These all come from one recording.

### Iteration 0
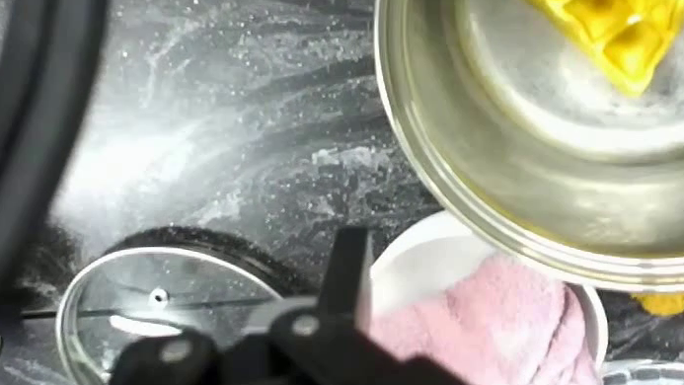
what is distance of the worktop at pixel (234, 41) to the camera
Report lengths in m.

0.353 m.

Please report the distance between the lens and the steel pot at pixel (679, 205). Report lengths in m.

0.286 m.


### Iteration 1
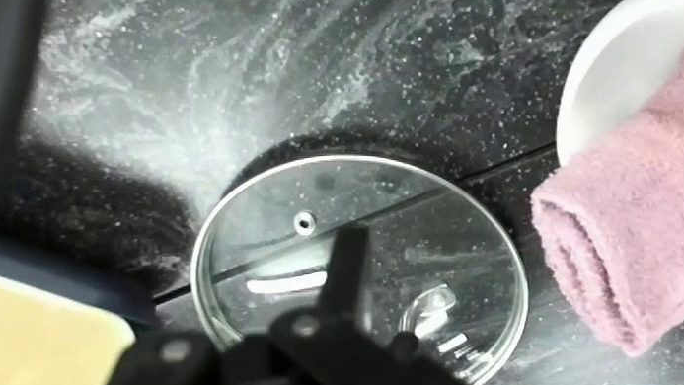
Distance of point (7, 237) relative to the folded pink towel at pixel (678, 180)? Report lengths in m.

0.325 m.

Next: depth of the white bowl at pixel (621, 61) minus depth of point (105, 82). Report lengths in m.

-0.060 m.

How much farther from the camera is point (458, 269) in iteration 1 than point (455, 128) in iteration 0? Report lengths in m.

0.088 m.

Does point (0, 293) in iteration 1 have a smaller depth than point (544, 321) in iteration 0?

No.

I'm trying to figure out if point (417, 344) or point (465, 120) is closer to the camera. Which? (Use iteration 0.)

Point (465, 120).

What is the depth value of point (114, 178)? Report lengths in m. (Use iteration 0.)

0.410 m.

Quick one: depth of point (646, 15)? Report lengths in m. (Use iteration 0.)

0.262 m.

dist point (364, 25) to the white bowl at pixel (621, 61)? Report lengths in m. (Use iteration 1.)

0.106 m.

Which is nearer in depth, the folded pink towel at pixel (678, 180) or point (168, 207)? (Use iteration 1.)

The folded pink towel at pixel (678, 180).

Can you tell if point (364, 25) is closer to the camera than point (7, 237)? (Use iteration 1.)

Yes.

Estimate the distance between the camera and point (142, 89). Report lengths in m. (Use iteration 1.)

0.336 m.

